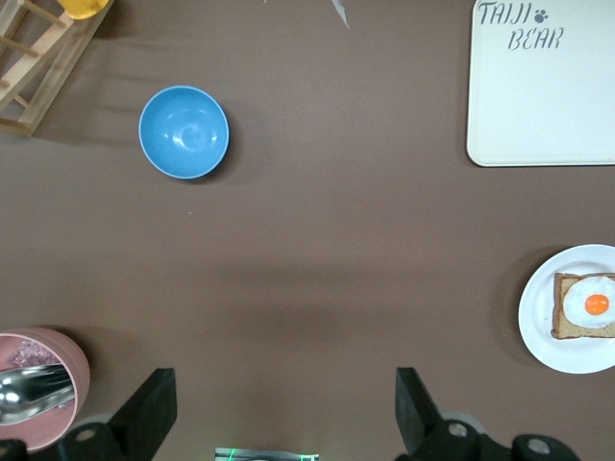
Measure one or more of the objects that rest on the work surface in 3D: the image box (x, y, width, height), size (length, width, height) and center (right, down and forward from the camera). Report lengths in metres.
blue bowl: [138, 85, 91, 95]; [0.134, 0.125, 0.048]; [-0.188, -0.150, 0.583] m

